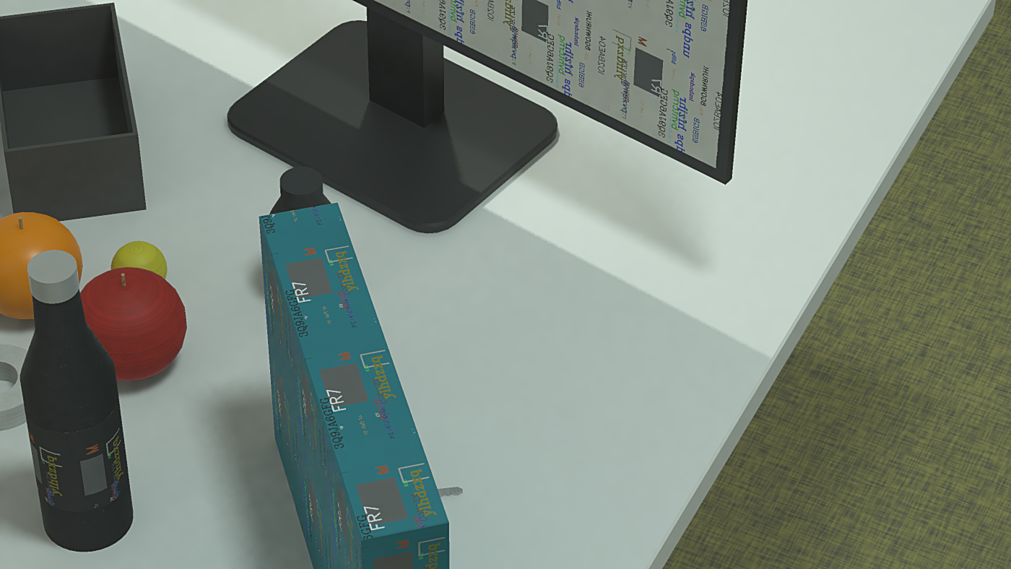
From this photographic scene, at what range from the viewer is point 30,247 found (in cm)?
191.0

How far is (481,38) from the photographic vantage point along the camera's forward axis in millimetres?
1980

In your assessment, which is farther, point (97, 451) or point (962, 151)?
point (962, 151)

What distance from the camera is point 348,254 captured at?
5.591 ft

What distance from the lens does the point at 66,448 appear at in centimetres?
172.8

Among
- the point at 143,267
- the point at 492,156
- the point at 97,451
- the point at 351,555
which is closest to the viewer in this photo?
the point at 351,555

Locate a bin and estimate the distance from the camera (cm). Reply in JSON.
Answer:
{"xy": [64, 102], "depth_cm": 212.8}

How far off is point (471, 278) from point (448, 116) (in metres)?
0.174

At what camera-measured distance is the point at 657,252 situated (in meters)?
2.014

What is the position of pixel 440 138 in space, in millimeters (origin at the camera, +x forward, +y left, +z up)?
(2091, 50, 113)

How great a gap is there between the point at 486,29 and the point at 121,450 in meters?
0.429

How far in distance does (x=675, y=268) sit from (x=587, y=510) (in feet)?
0.814

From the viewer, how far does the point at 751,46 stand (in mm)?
2192

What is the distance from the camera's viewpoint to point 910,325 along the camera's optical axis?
3130 millimetres

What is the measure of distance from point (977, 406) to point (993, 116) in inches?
20.13

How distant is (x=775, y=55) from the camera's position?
218.4 cm

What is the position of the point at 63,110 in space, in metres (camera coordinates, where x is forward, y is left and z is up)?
(2.122, 0.346, 0.136)

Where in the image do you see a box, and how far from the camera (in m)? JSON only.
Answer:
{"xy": [343, 406], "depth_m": 1.608}

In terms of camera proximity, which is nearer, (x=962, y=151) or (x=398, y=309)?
(x=398, y=309)
